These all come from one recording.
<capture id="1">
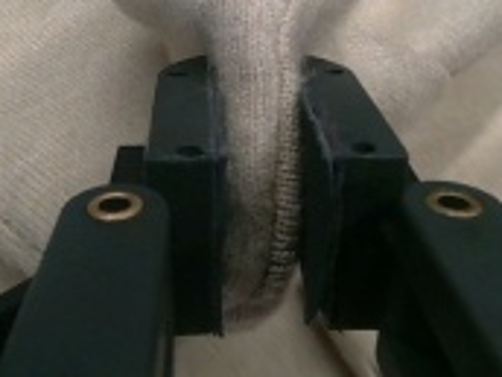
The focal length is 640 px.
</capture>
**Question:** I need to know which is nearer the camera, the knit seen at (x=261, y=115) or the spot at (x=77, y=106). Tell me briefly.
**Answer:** Closer: the knit seen at (x=261, y=115)

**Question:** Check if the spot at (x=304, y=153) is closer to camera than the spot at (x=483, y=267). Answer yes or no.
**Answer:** no

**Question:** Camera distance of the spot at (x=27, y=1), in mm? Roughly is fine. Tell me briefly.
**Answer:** The camera is 175 mm from the spot at (x=27, y=1).

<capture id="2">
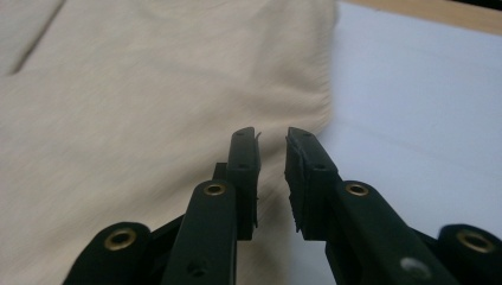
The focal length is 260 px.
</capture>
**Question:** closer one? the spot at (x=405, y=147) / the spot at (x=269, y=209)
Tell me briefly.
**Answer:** The spot at (x=269, y=209).

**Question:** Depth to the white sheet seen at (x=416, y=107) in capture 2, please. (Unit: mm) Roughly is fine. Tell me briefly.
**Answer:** Close to 176 mm.

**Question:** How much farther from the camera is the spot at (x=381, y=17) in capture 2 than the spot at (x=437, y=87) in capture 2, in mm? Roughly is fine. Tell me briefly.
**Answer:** That's about 54 mm.

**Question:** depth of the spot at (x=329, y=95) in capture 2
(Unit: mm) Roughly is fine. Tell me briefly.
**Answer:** 178 mm, roughly.

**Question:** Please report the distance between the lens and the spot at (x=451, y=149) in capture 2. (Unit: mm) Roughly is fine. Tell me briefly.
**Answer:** Roughly 157 mm from the viewpoint.

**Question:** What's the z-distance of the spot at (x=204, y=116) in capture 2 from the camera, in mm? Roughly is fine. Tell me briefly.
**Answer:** Looks like 164 mm.

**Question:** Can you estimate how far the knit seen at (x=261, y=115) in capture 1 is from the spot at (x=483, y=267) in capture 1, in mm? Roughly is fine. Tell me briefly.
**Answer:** roughly 44 mm

